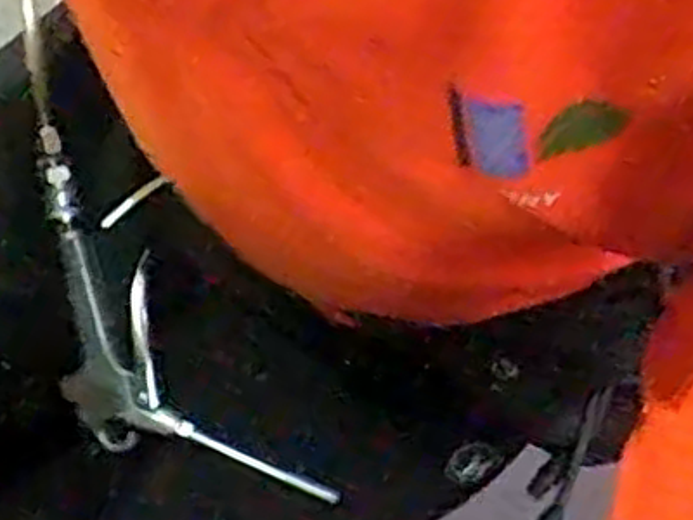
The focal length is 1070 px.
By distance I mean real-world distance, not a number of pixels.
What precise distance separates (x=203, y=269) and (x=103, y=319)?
6.4cm

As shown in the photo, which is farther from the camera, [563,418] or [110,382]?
[110,382]

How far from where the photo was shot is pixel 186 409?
577 mm

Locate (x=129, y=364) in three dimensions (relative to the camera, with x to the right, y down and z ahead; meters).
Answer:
(-0.120, 0.058, 0.580)

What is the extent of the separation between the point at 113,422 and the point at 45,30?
0.720ft

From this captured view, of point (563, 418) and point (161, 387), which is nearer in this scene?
point (563, 418)

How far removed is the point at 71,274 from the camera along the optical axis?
0.583m

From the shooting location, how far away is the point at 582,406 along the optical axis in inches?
20.16

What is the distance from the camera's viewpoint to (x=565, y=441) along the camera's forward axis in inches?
20.46

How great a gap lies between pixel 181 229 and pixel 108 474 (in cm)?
14.3

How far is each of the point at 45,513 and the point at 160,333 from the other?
0.395ft

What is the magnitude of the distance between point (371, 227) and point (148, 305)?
0.234 meters

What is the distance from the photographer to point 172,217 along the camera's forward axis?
0.568 meters

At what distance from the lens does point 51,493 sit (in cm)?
58.3

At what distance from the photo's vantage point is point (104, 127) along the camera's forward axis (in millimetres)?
571

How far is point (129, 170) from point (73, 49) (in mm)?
73

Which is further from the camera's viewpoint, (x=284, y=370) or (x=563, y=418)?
(x=284, y=370)

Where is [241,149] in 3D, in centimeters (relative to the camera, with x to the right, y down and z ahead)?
(-3.6, -3.8, 36.7)

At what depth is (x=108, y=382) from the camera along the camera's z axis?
1.936 ft

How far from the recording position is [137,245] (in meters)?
0.569

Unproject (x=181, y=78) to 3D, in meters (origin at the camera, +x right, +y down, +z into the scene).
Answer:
(-0.053, -0.059, 0.342)
